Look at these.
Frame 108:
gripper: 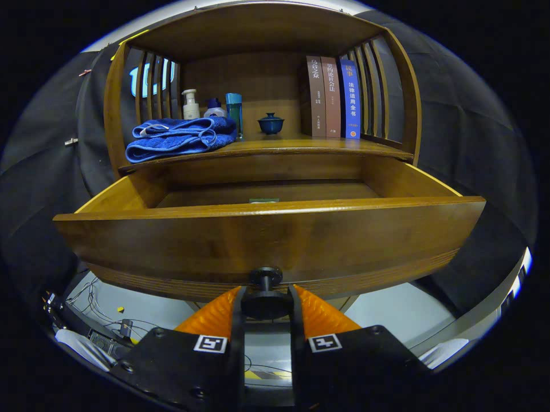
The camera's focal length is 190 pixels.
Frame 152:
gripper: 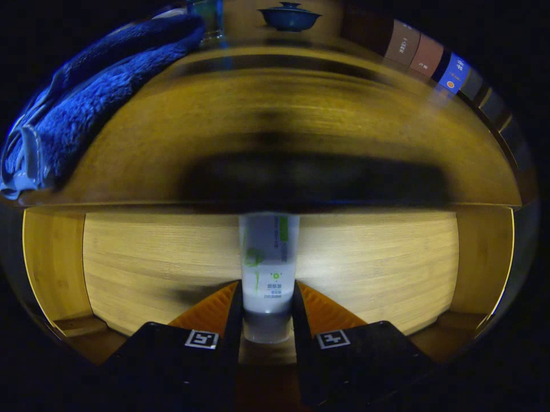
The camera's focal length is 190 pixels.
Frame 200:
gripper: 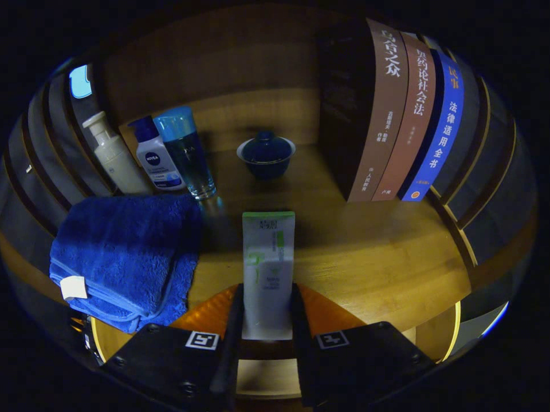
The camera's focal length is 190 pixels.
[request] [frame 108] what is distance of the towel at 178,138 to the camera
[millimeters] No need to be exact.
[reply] ~245 millimetres
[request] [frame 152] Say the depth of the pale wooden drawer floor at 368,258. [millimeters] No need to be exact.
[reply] ~142 millimetres
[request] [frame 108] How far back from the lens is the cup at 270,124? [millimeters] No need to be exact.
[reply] ~433 millimetres
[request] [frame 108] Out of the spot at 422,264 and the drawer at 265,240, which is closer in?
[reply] the drawer at 265,240
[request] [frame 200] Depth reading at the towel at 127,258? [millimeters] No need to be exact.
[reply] ~111 millimetres
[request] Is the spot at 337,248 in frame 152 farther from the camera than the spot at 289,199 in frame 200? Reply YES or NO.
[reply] NO
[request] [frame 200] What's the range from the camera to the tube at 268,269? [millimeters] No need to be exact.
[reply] ~116 millimetres
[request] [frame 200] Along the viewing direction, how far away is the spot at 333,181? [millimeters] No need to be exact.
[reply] ~249 millimetres
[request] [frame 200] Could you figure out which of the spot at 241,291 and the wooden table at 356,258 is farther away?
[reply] the wooden table at 356,258
